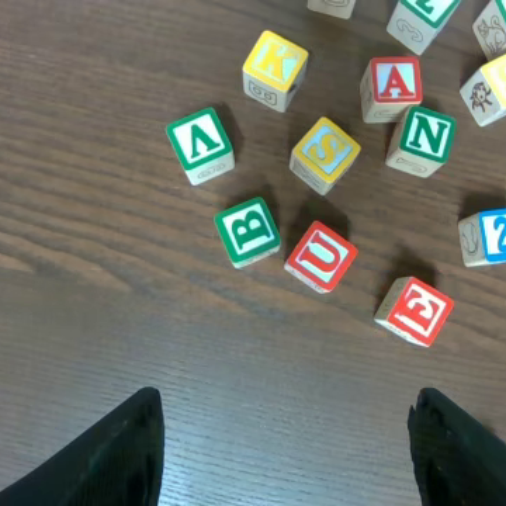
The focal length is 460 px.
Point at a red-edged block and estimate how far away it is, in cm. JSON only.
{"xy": [325, 253], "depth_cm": 25.6}
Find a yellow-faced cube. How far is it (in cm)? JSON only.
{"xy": [325, 153], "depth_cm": 26.3}
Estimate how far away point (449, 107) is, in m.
0.302
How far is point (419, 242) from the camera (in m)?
0.290
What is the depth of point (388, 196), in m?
0.293
